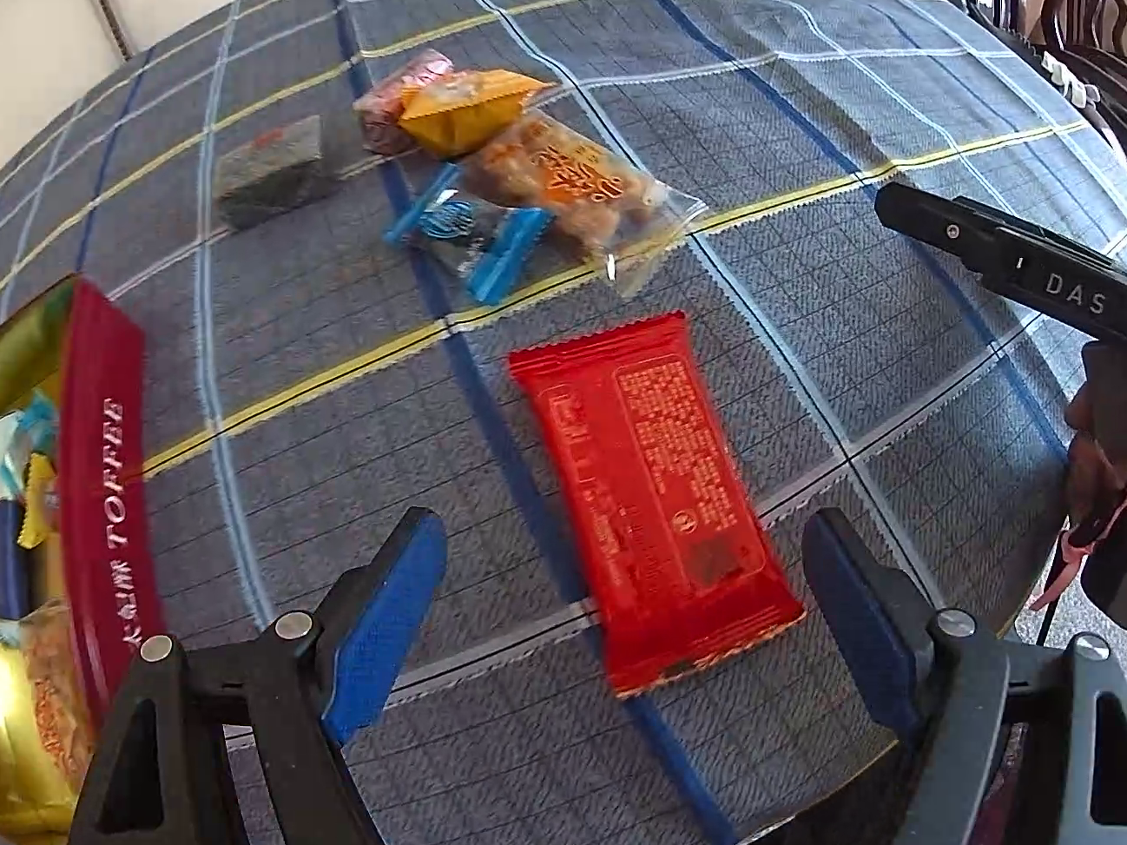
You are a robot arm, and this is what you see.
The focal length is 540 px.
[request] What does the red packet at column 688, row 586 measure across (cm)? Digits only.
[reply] 5.2
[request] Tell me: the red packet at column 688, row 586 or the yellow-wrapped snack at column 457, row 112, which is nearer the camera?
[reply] red packet
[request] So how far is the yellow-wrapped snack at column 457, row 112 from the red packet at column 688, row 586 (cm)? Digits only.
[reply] 19.6
